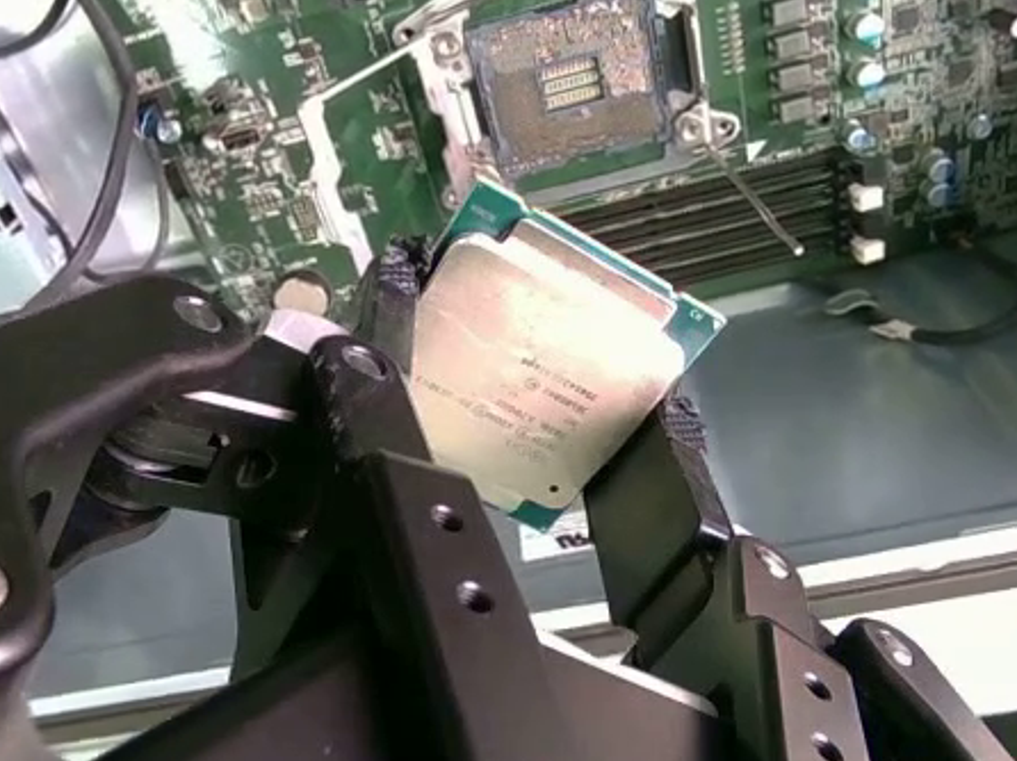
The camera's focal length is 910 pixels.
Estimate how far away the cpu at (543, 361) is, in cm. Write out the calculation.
Actual size ≈ 4.3 cm
Edges: (429, 272), (632, 431)
Size in the image = √((632 - 429)² + (431 - 272)²) = 258 px
Distance = focal length × actual size / size in the image = 910 × 4.3 / 258 = 15.2 cm
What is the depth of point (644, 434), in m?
0.150
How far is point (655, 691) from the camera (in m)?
0.093
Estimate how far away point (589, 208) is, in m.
0.318
